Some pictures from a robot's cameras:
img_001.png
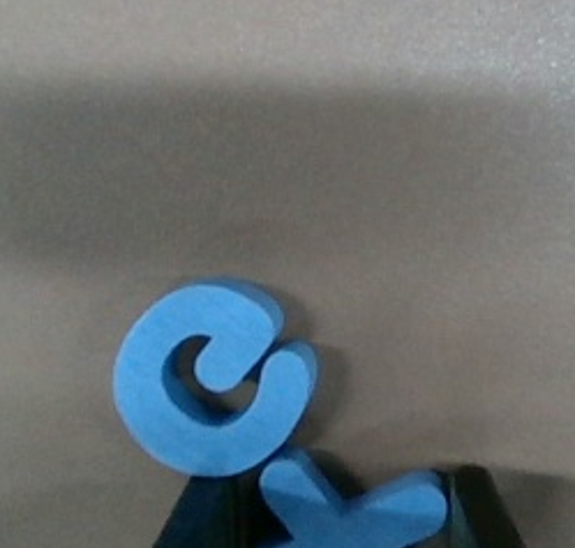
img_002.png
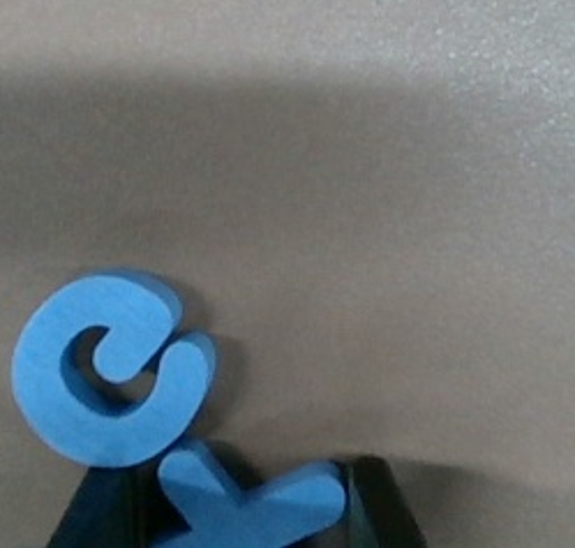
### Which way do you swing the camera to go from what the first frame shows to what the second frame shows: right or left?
right

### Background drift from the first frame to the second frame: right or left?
left

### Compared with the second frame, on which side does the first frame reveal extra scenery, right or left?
left

